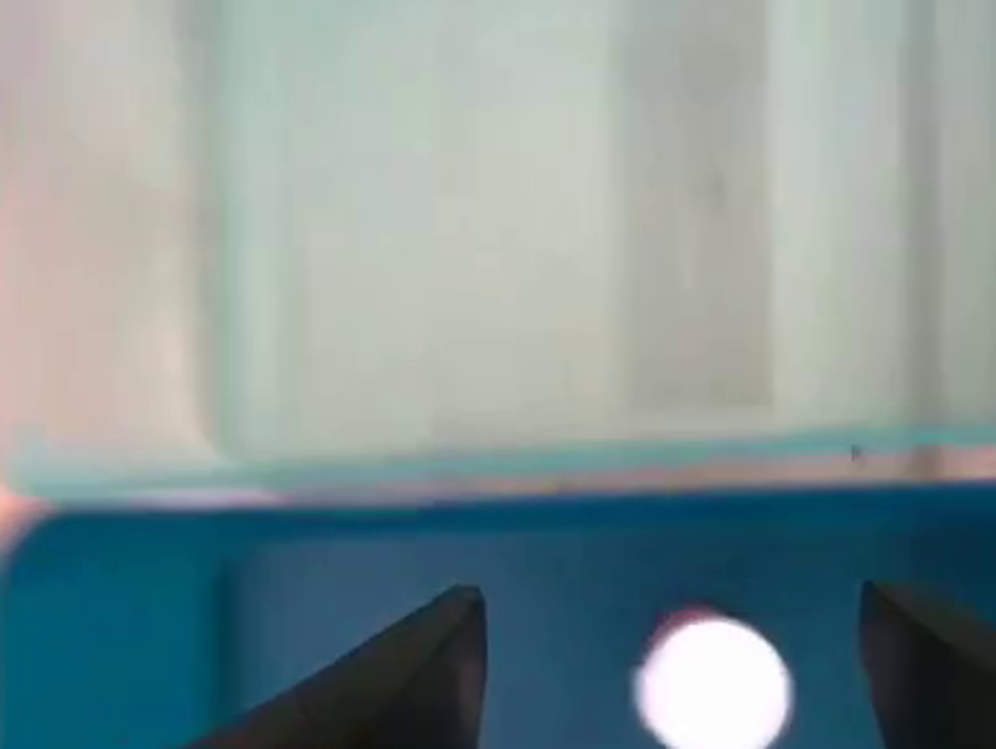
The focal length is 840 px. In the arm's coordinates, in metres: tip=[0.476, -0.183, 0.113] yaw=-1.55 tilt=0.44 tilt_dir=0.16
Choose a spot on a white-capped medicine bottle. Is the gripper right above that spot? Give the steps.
White-capped medicine bottle: at (718, 690)
Where the gripper would land: (660, 582)
Offset right in the image ≈ 0.010 m
Offset up in the image ≈ -0.017 m
Image right, in the arm's axes = (cos(yaw), sin(yaw)) = (cos(-1.55), sin(-1.55)) = (0.021, -1.000)
Image up, in the arm's axes = (-sin(yaw), cos(yaw)) = (1.000, 0.021)
Move = offset right * image right + offset up * image up = 0.010 * (0.021, -1.000) + (-0.017) * (1.000, 0.021) = (-0.017, -0.010) m
New position = tip + move = (0.476, -0.183) + (-0.017, -0.010) = (0.459, -0.193) m
Length of the move = sqrt((-0.017)^2 + (-0.010)^2) = 0.01972 m
Lined up (within 0.02 m)? 0.01972 < 0.02, so yes
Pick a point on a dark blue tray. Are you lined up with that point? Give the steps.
Dark blue tray: at (119, 644)
Where the gripper would land: (660, 582)
Offset right in the image ≈ -0.123 m
Offset up in the image ≈ -0.011 m
Image right, in the arm's axes = (cos(yaw), sin(yaw)) = (cos(-1.55), sin(-1.55)) = (0.021, -1.000)
Image up, in the arm's axes = (-sin(yaw), cos(yaw)) = (1.000, 0.021)
Move = offset right * image right + offset up * image up = -0.123 * (0.021, -1.000) + (-0.011) * (1.000, 0.021) = (-0.014, 0.123) m
New position = tip + move = (0.476, -0.183) + (-0.014, 0.123) = (0.462, -0.060) m
Length of the move = sqrt((-0.014)^2 + 0.123^2) = 0.124 m
Lined up (within 0.02 m)? 0.124 >= 0.02, so no
